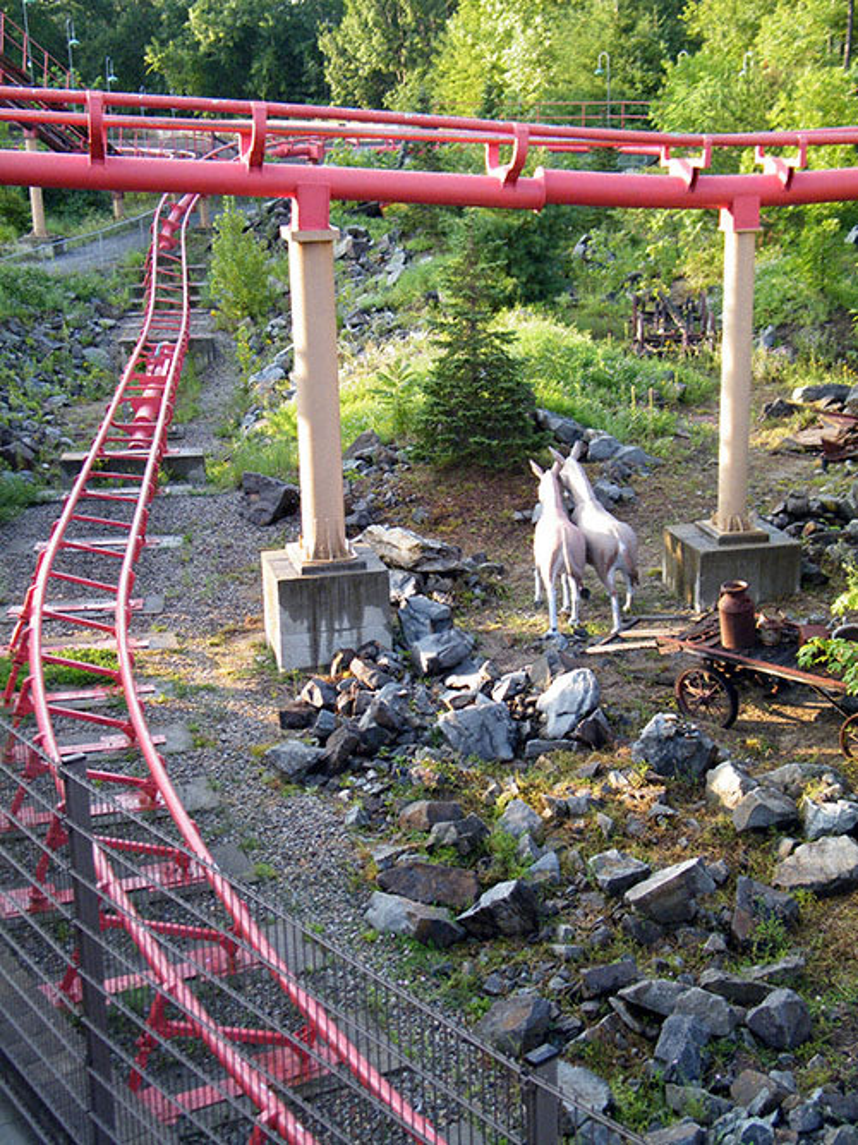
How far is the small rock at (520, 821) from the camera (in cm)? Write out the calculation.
Edges: (497, 821), (543, 821)
Physical size ≈ 27.2 cm
Size in the image = 543 − 497 = 46 px
Focal length ≈ 1240 px
Distance from the camera = focal length × physical size ÷ size in the image = 1240 × 27.2 ÷ 46 = 733.2 cm
